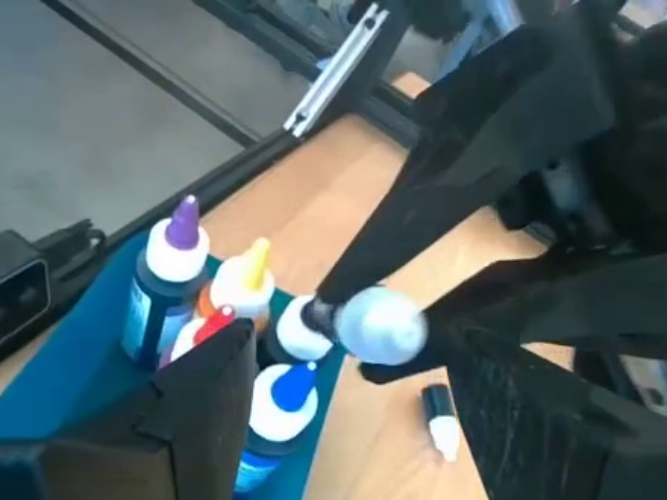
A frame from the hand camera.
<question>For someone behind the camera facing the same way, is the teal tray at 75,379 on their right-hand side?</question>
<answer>No.</answer>
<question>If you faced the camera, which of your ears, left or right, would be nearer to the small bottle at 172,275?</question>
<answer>Right.</answer>
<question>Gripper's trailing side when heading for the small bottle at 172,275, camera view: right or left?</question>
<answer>Right.</answer>
